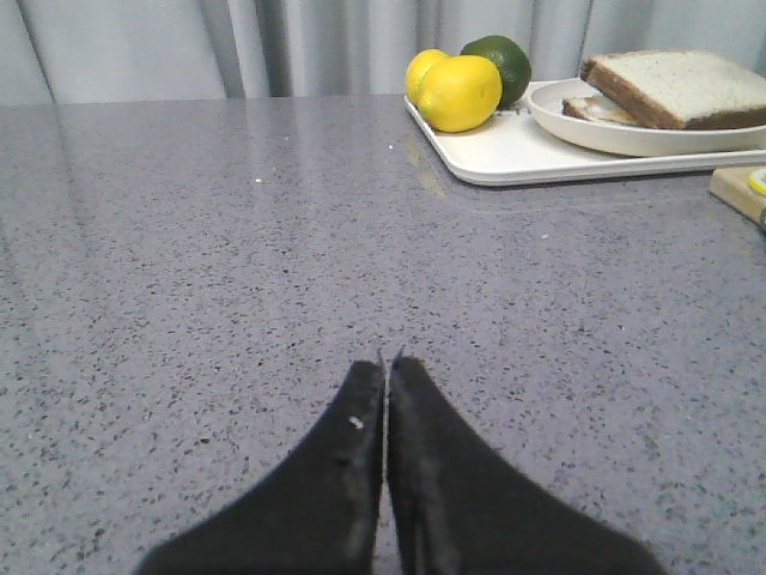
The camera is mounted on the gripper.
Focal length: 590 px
How wide is the lemon located at (461, 89) where the fingers would close on it?
Options: 0.018 m | 0.036 m | 0.073 m
Answer: 0.073 m
Find the depth of the lemon located at (461, 89).
Options: 0.487 m | 0.251 m
Answer: 0.487 m
If I'm looking through this camera, how far away is the thick bread slice located at (672, 89)?
Options: 0.755 m | 0.258 m | 0.441 m
Answer: 0.441 m
how far is it the tray located at (509, 150) to the lemon located at (461, 89)
Options: 0.066 m | 0.127 m
Answer: 0.066 m
